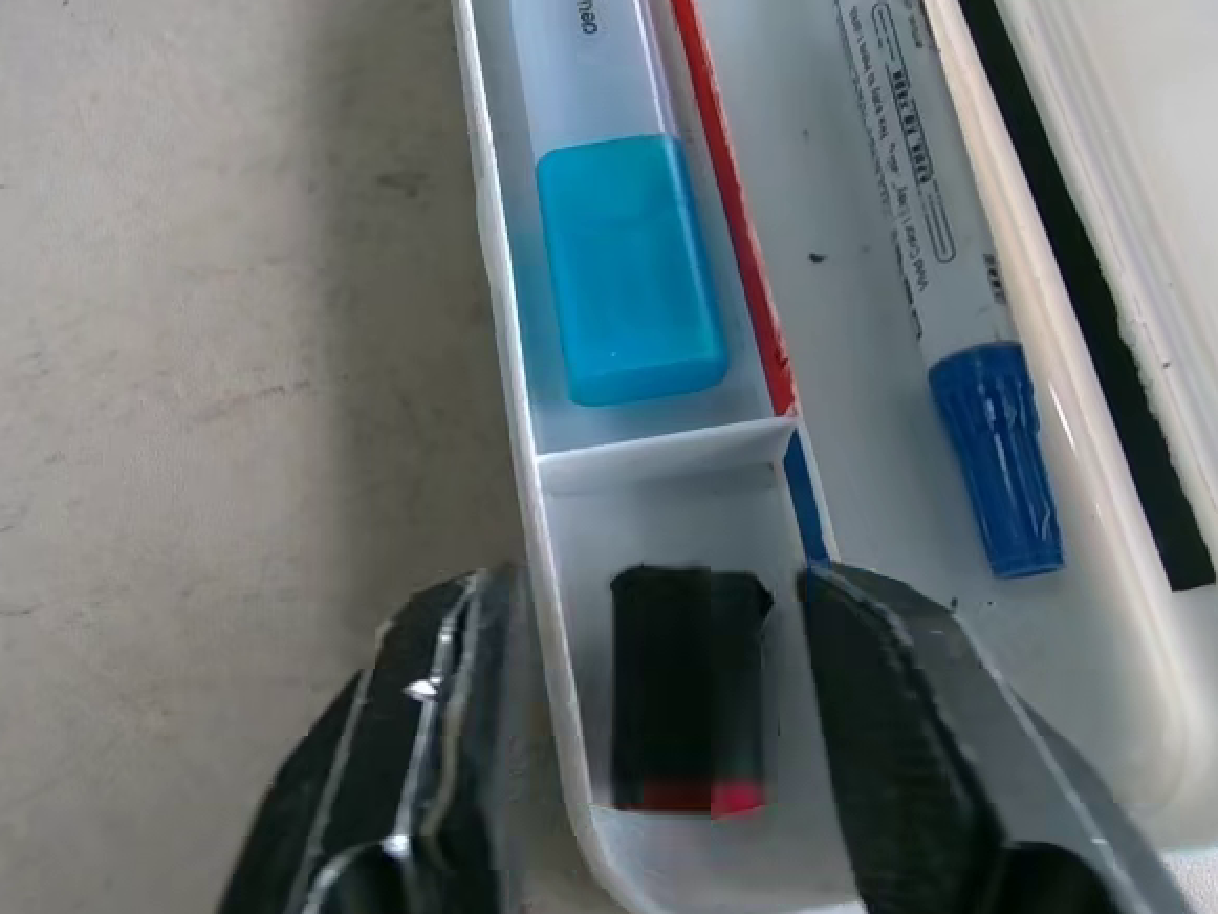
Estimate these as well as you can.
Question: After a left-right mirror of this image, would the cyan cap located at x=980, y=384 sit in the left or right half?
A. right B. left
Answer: B. left

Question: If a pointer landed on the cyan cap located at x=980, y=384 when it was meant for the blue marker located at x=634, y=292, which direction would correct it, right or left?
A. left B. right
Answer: A. left

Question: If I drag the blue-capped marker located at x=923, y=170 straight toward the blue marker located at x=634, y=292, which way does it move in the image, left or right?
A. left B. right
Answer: A. left

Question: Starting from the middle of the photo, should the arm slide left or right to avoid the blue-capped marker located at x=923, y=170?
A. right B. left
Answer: B. left

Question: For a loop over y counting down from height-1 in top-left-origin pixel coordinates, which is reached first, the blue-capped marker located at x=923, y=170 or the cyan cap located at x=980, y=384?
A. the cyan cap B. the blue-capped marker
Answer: A. the cyan cap

